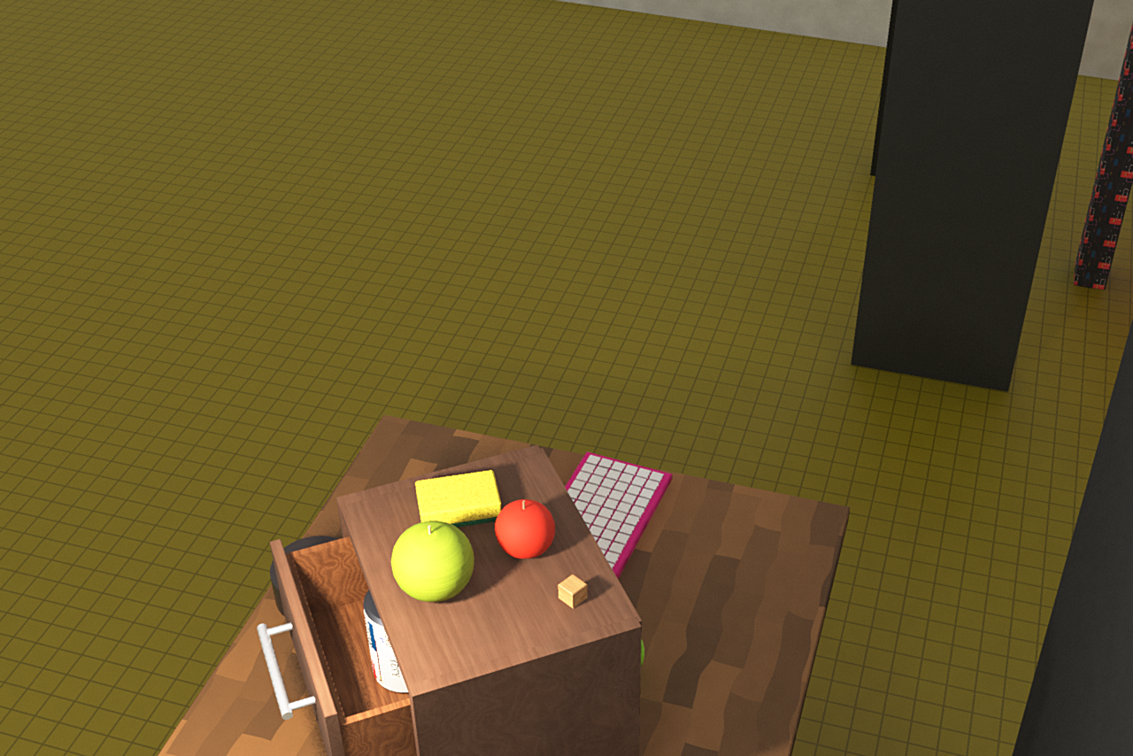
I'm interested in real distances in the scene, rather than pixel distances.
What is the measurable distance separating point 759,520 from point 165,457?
1.57m

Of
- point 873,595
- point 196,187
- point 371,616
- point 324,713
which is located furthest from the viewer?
point 196,187

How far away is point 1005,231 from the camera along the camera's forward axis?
9.650ft

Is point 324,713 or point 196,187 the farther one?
point 196,187

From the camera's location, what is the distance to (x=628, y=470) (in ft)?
6.60

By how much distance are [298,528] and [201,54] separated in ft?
7.55

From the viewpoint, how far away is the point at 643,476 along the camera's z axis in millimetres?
2001

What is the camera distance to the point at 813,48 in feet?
15.03

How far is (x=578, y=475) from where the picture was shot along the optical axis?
78.92 inches

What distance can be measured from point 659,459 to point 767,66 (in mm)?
1910

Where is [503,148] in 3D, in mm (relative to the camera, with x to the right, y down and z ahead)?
(-181, -657, 4096)

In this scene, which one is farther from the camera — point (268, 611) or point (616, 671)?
point (268, 611)

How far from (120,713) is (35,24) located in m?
3.10

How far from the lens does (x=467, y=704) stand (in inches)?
54.78

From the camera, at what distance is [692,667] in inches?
68.89

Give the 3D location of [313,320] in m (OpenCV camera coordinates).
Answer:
(-0.607, -0.137, 3.438)

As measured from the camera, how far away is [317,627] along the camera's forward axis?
1606 mm
